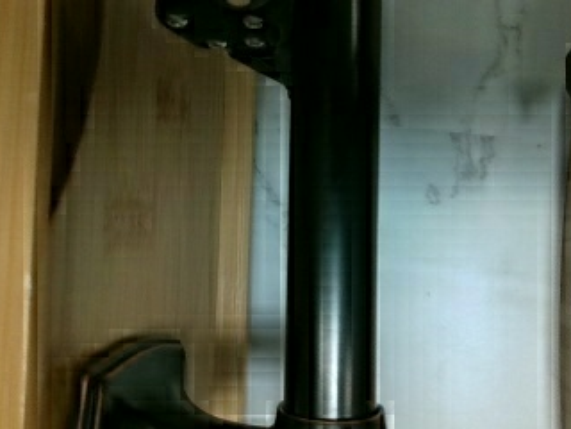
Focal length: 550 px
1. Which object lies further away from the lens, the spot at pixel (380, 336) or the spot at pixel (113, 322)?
The spot at pixel (380, 336).
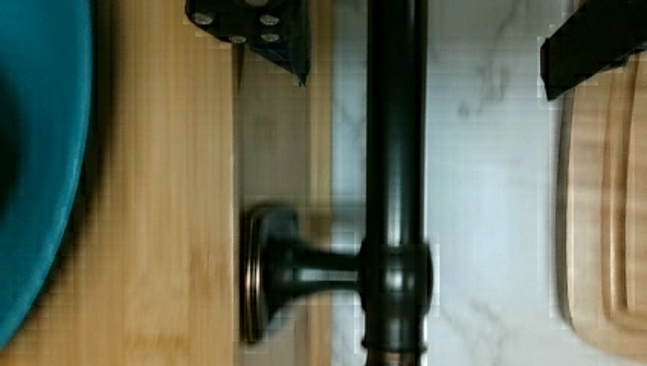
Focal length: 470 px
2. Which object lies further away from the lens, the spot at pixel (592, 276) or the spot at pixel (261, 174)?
The spot at pixel (592, 276).
